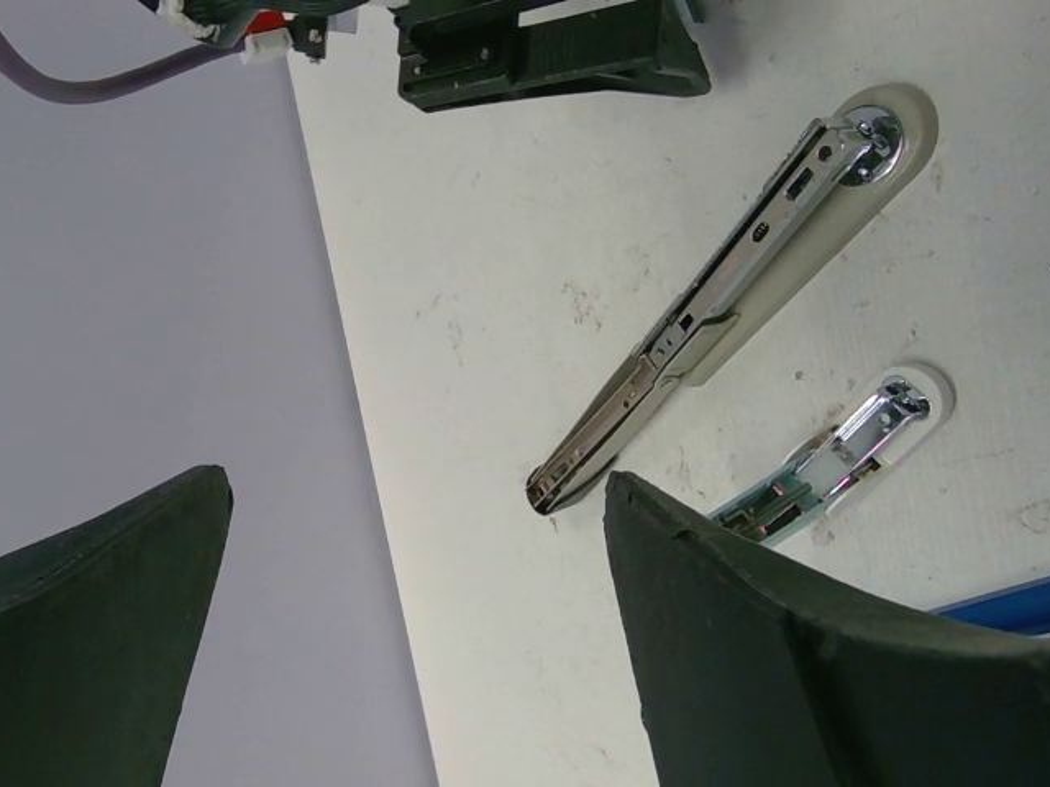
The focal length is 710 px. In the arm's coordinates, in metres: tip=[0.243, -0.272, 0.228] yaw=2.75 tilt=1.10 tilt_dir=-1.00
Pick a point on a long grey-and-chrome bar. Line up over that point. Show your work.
Long grey-and-chrome bar: at (732, 279)
Going straight down, the gripper lands at: (939, 341)
Gap right in the picture ≈ -0.073 m
Gap up in the picture ≈ 0.013 m
Picture right, in the arm's axes = (cos(yaw), sin(yaw)) = (cos(2.75), sin(2.75)) = (-0.924, 0.382)
Picture up, in the arm's axes = (-sin(yaw), cos(yaw)) = (-0.382, -0.924)
Move = gap right × picture right + gap up × picture up = -0.073 × (-0.924, 0.382) + 0.013 × (-0.382, -0.924) = (0.062, -0.040) m
New position = tip + move = (0.243, -0.272) + (0.062, -0.040) = (0.305, -0.312) m
Length of the move = √(0.062² + (-0.040)²) = 0.074 m
Lined up already (within 0.02 m)? 0.074 ≥ 0.02, so no
